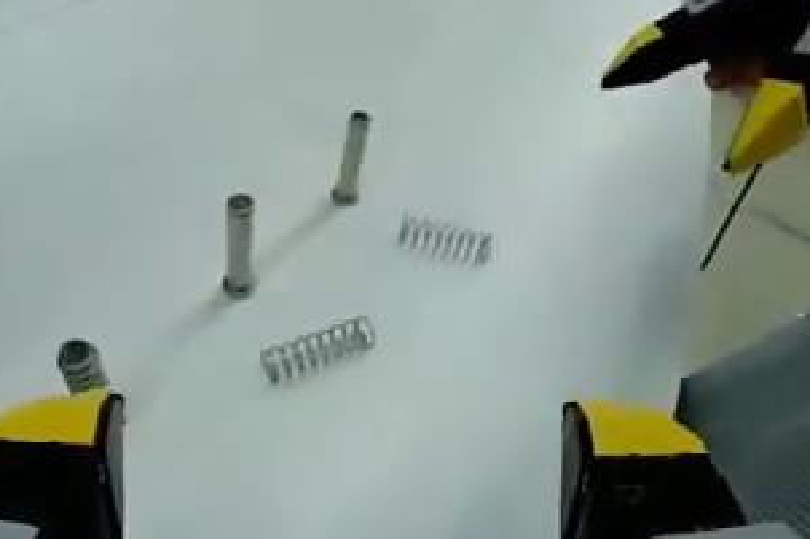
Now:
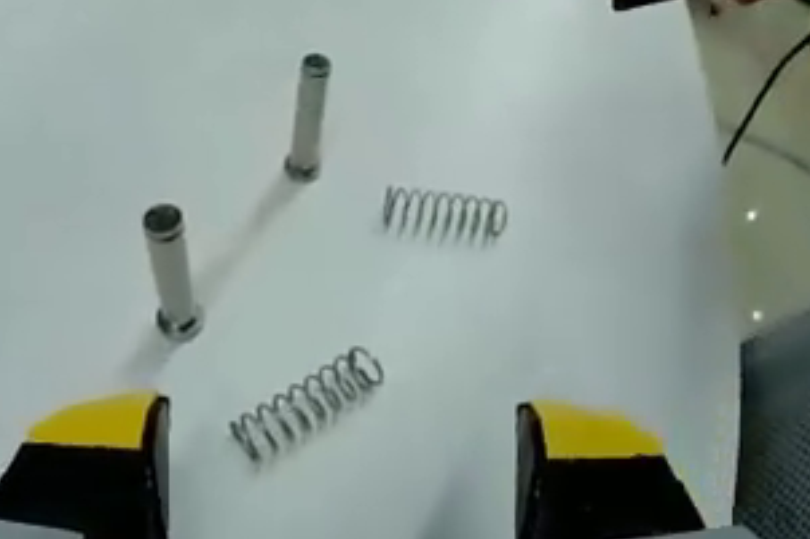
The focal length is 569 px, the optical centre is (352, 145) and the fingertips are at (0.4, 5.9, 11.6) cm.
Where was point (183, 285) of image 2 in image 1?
[246, 255]
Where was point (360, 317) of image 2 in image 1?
[369, 302]
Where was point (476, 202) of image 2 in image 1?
[471, 234]
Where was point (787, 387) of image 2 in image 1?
[713, 415]
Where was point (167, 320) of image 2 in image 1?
[230, 283]
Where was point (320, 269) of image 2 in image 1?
[345, 266]
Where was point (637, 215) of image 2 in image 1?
[611, 260]
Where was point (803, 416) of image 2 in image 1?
[726, 442]
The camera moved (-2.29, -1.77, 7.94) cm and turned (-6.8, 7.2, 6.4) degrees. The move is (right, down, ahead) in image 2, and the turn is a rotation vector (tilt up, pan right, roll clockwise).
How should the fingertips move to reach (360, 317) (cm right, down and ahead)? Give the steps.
Match in image 1: (369, 302)
Lens distortion: small
With the camera's turn undone = (369, 302) rotated by (6.8, -7.2, -6.4) degrees = (311, 233)
Shift in y = 233 - 317 = -84 px
Pixels from centre = 233 - 145 = 88 px
Depth = (focal length * move down - pixels from centre * move ahead) / shift = (569 * (-1.77) - 88 * 7.94) / (-84) = (-1007.13 - 698.72) / (-84) = -1705.85 / (-84) = 20.3 cm
Right of the camera: about 0.3 cm
Down from the camera: about 6.4 cm
Offset = (right, down, depth) - fingertips = (0.3, 6.4, 20.3) - (0.4, 5.9, 11.6) = (-0.1, 0.5, 8.7) cm
Between the fingers? no
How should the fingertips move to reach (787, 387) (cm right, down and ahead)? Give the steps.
Match in image 1: (713, 415)
Lens distortion: too large to triangulate
Estimated depth: about 17.9 cm
Right of the camera: about 19.2 cm
Down from the camera: about 10.7 cm
Offset = (right, down, depth) - fingertips = (19.2, 10.7, 17.9) - (0.4, 5.9, 11.6) = (18.8, 4.8, 6.3) cm
Between the fingers? no
